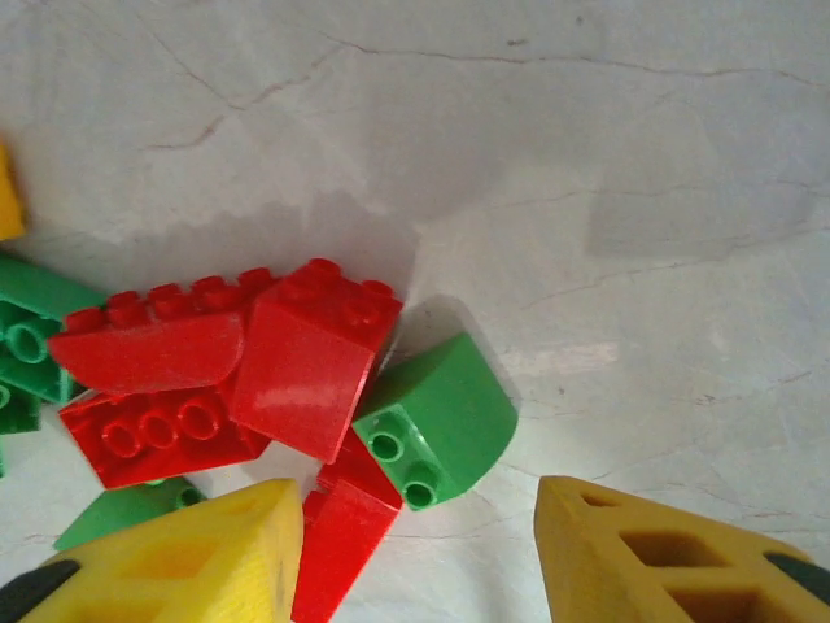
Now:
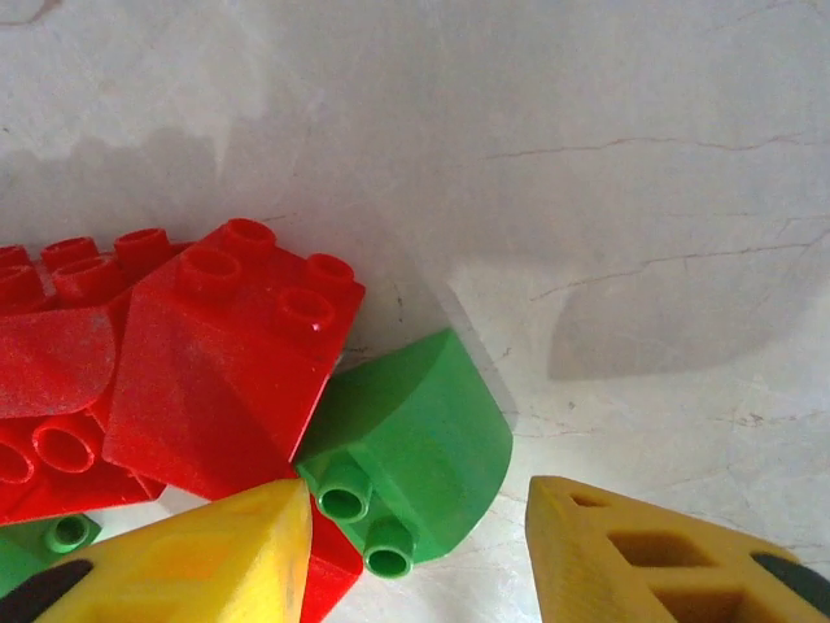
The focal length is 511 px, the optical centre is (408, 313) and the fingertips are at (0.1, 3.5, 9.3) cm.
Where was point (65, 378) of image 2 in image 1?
[210, 360]
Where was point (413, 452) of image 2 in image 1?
[436, 415]
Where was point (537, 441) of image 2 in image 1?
[537, 422]
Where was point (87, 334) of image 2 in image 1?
[226, 330]
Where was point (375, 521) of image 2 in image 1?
[408, 464]
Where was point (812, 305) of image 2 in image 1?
[733, 305]
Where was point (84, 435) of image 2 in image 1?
[213, 409]
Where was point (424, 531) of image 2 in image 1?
[445, 474]
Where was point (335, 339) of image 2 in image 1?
[380, 332]
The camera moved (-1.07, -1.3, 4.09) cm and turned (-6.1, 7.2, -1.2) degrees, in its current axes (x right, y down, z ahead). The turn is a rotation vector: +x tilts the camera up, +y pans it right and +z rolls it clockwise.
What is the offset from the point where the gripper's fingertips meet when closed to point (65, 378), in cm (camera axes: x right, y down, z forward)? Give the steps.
In image 1: (210, 360)
Lens distortion: small
With the camera's turn undone = (210, 360) rotated by (6.1, -7.2, 1.2) degrees = (132, 301)
Disparity in y = 301 - 378 = -77 px
Pixels from centre = 301 - 313 = -12 px
Depth = (focal length * move down - pixels from centre * move ahead) / disparity = (511 * (-1.3) - (-12) * 4.09) / (-77) = (-664.3 - (-49.08)) / (-77) = -615.22 / (-77) = 8.0 cm
Right of the camera = (x - centre x) * depth / focal length = (65 - 408) * 8.0 / 511 = -5.4 cm
Down from the camera = (y - centre y) * depth / focal length = (378 - 313) * 8.0 / 511 = 1.0 cm
From the fingertips = (right, down, depth) - fingertips = (-5.4, 1.0, 8.0) - (0.1, 3.5, 9.3) = (-5.5, -2.5, -1.3) cm
Is that point where the fingertips would close? no
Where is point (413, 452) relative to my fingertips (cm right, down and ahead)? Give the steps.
In image 1: (436, 415)
Lens distortion: small
With the camera's turn undone = (436, 415) rotated by (6.1, -7.2, 1.2) degrees = (370, 359)
Disparity in y = 359 - 452 = -93 px
Pixels from centre = 359 - 313 = 46 px
Depth = (focal length * move down - pixels from centre * move ahead) / disparity = (511 * (-1.3) - 46 * 4.09) / (-93) = (-664.3 - 188.14) / (-93) = -852.44 / (-93) = 9.2 cm
Right of the camera = (x - centre x) * depth / focal length = (413 - 408) * 9.2 / 511 = 0.1 cm
Down from the camera = (y - centre y) * depth / focal length = (452 - 313) * 9.2 / 511 = 2.5 cm
From the fingertips = (right, down, depth) - fingertips = (0.1, 2.5, 9.2) - (0.1, 3.5, 9.3) = (0.0, -1.0, -0.1) cm
Is that point where the fingertips would close? yes
